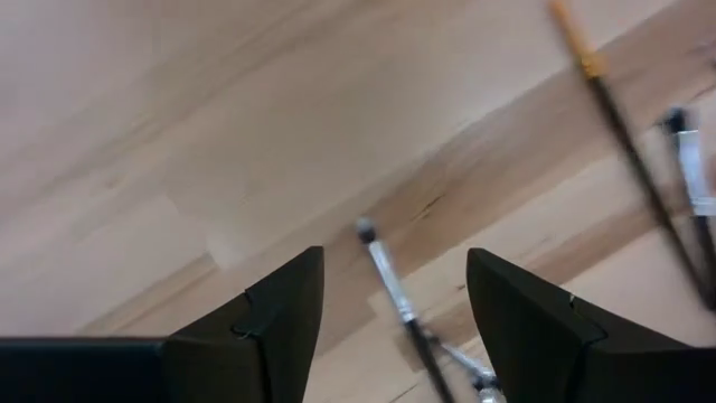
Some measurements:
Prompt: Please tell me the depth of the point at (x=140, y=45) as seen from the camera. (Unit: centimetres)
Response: The depth is 14.4 cm.

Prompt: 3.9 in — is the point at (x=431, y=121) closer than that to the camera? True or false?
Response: False

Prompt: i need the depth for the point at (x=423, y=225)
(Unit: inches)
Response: It's 6.4 in away.

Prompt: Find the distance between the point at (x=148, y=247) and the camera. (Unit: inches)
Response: About 6.1 in.

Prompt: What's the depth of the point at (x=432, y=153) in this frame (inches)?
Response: 6.3 in or so.

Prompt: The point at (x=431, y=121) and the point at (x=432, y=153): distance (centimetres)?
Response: Best guess: 1.4 cm.

